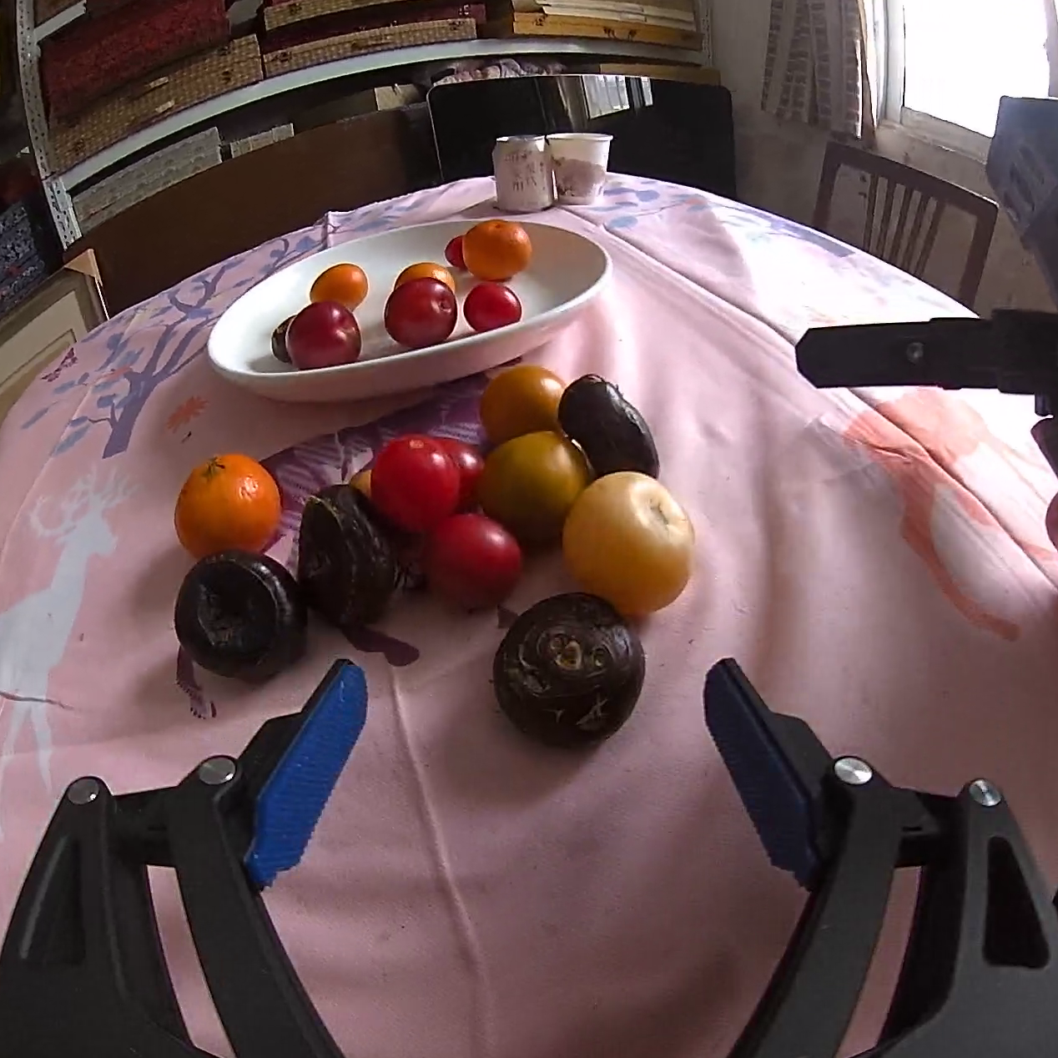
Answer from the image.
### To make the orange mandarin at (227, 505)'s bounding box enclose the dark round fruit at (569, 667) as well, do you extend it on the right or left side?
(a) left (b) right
(b)

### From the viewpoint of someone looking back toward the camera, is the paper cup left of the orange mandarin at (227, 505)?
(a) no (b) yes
(b)

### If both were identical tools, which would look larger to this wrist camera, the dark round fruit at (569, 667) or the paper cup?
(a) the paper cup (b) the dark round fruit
(b)

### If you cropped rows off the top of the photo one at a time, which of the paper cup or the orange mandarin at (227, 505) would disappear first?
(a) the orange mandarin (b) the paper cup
(b)

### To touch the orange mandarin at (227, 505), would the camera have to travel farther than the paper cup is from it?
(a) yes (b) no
(b)

